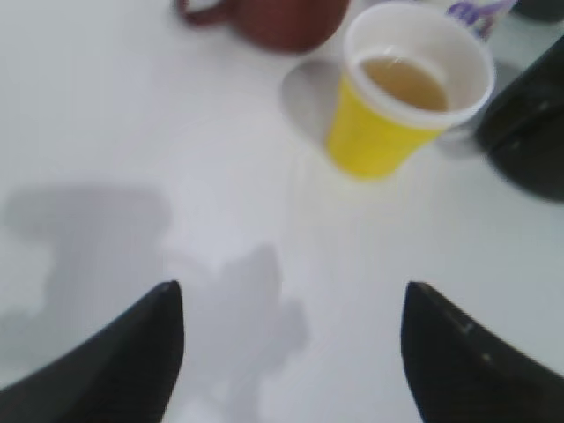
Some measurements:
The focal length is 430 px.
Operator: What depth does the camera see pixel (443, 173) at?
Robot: 10.7 inches
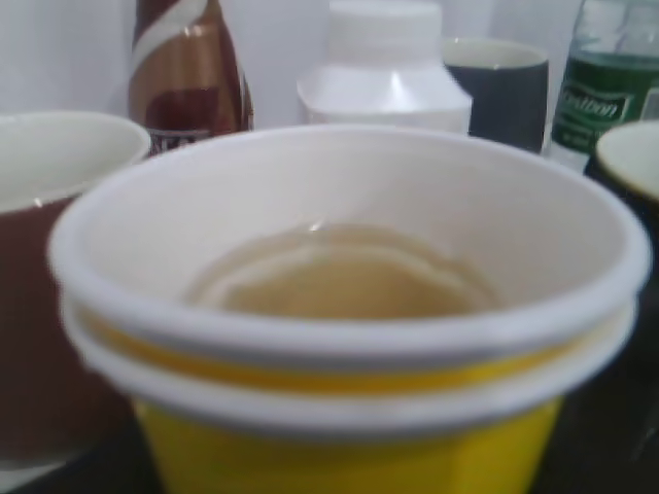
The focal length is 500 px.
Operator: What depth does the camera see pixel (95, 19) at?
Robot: 11.3 inches
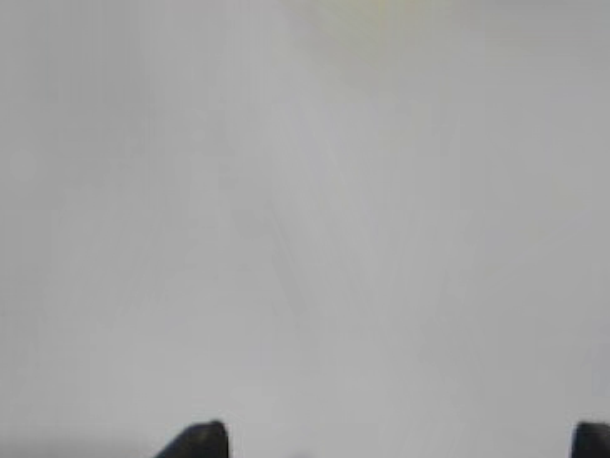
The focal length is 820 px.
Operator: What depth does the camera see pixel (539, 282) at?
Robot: 11.9 inches
